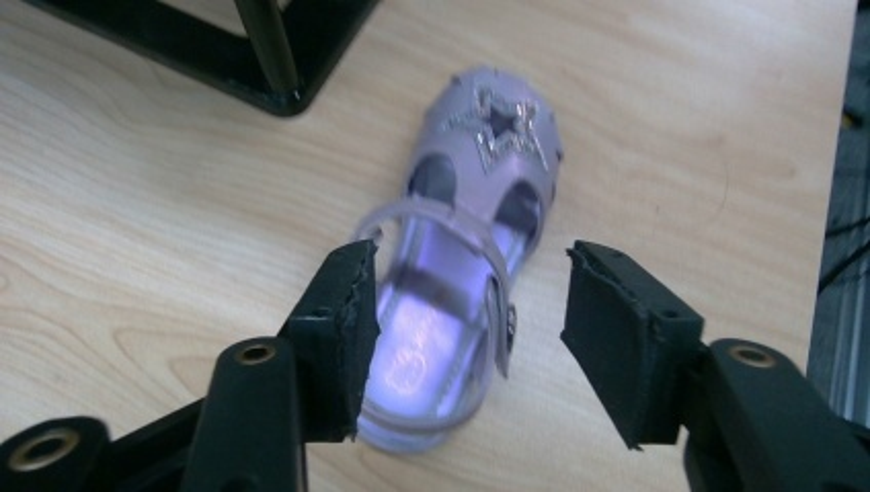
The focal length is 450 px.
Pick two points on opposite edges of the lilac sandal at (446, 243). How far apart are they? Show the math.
Actual span ≈ 16.8 cm
Opposite edges: (392, 449), (493, 71)
Span in pixels = √((493 - 392)² + (449 - 71)²) = 391 px
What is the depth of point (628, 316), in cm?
7.6
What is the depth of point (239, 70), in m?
0.225
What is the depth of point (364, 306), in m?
0.087
